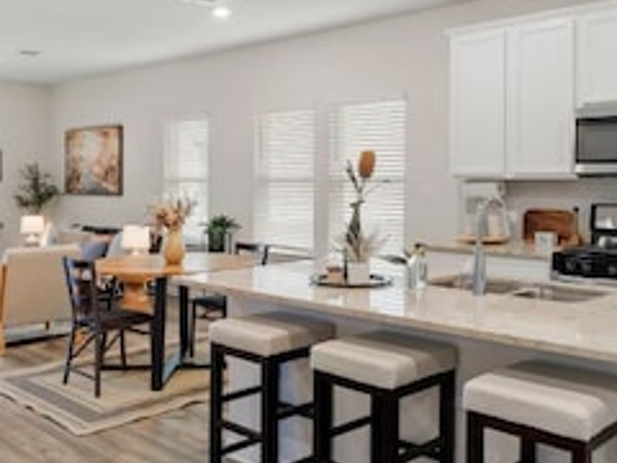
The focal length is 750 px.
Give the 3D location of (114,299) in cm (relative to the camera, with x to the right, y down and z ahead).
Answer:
(-135, 47, 530)

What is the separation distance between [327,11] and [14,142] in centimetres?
597

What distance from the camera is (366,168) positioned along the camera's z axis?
2.91 meters

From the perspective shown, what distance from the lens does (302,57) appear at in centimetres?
680

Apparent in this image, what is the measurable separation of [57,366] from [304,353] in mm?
2884

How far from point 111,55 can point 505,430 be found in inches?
269

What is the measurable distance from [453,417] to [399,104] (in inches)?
147

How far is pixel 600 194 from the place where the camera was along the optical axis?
4754 mm

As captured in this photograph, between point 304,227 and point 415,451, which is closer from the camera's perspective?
point 415,451

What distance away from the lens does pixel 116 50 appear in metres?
7.62

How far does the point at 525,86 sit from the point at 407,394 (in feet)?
9.29

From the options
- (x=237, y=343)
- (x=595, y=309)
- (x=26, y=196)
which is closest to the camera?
(x=595, y=309)

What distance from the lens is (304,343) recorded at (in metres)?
2.99

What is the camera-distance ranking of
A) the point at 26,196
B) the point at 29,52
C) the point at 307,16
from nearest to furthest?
1. the point at 307,16
2. the point at 29,52
3. the point at 26,196

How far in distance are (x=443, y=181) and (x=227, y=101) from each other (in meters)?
2.87

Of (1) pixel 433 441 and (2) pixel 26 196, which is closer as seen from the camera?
(1) pixel 433 441

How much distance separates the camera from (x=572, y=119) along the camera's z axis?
4.49 metres

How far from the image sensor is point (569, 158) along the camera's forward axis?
4520mm

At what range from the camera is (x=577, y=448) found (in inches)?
76.3

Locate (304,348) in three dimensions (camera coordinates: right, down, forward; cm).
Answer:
(-1, 46, 301)

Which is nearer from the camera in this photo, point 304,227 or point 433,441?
point 433,441

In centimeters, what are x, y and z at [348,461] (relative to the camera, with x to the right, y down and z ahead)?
(17, 93, 306)

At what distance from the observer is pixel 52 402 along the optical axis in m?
4.50
